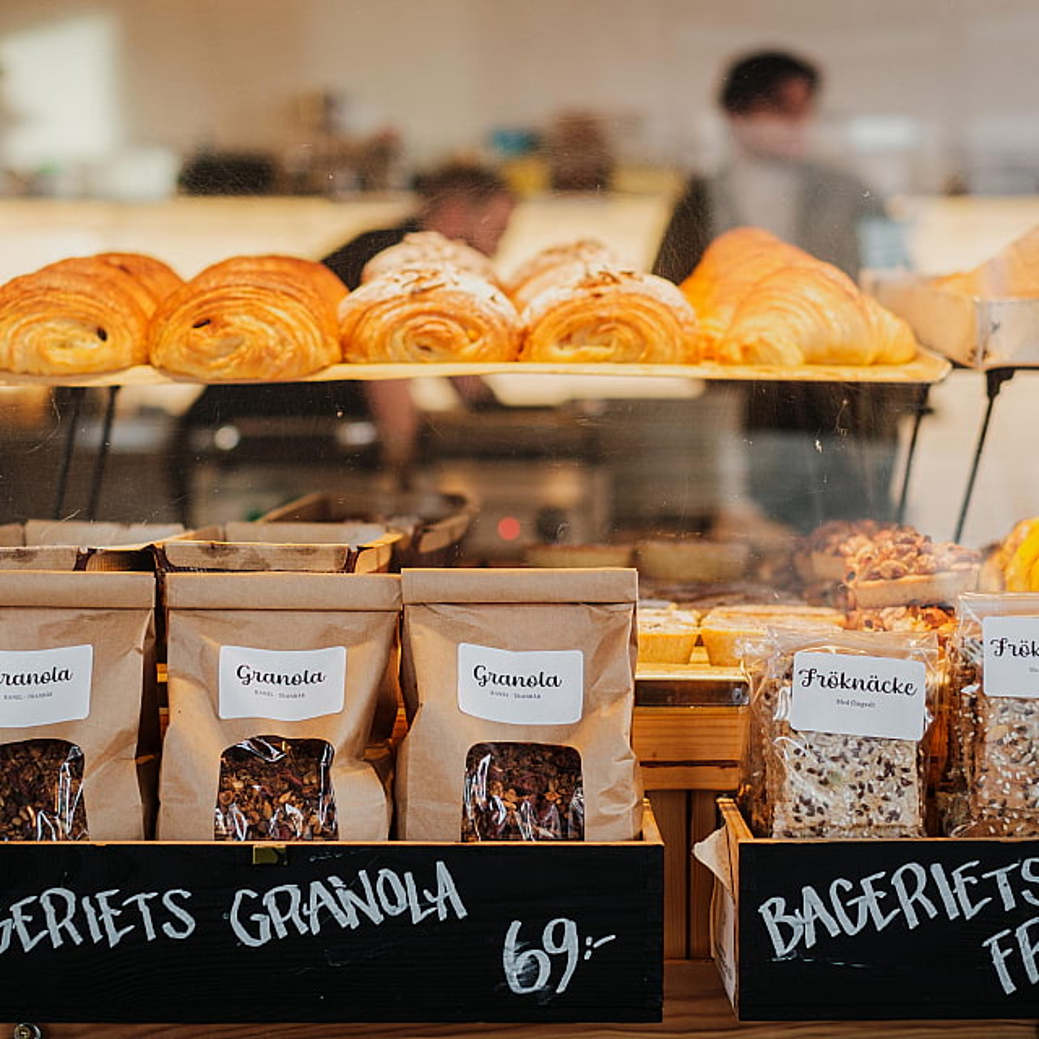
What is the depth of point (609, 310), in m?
2.20
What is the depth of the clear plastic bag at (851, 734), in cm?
156.3
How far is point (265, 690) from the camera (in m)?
1.60
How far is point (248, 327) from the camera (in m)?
2.19
